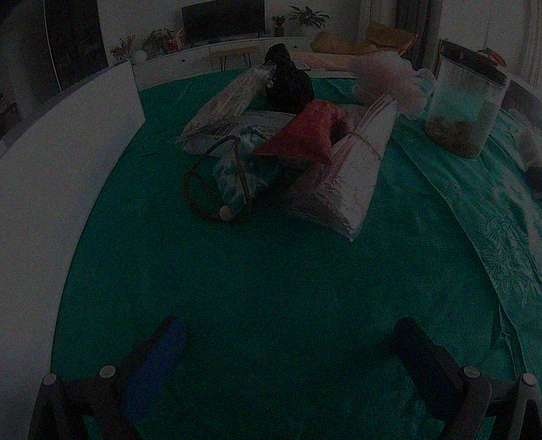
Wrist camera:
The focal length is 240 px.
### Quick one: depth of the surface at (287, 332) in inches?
4.2 inches

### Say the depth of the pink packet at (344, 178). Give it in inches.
5.2 inches

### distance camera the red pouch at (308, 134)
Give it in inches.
5.5 inches

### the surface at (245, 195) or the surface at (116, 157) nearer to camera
the surface at (245, 195)

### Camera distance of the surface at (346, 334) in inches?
4.1 inches

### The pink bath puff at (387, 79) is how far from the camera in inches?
8.8 inches

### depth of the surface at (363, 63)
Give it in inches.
9.3 inches

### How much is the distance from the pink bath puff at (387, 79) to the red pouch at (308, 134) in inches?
7.0 inches

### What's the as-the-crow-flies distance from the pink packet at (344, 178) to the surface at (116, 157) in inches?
9.5 inches

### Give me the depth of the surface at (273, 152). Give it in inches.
5.3 inches

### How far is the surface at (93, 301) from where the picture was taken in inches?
4.7 inches

